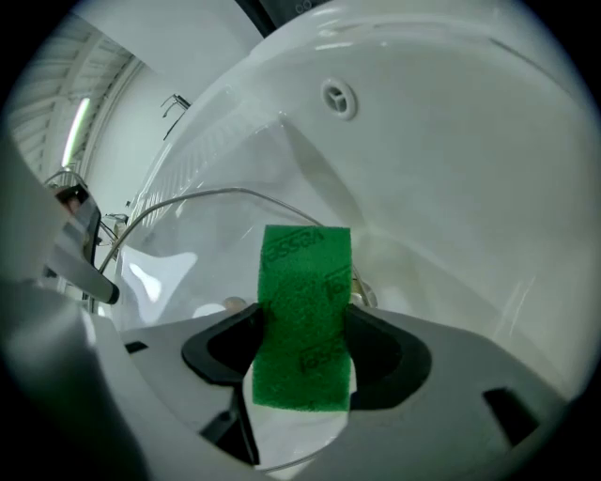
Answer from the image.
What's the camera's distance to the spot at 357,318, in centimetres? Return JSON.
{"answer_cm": 7.4}
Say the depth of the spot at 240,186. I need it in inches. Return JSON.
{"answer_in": 6.7}
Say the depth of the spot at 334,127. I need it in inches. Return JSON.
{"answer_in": 3.5}
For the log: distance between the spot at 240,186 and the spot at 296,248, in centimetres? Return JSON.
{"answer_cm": 12.8}
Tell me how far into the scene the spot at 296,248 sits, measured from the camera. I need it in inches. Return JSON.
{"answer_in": 3.9}
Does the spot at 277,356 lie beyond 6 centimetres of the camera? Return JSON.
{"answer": true}
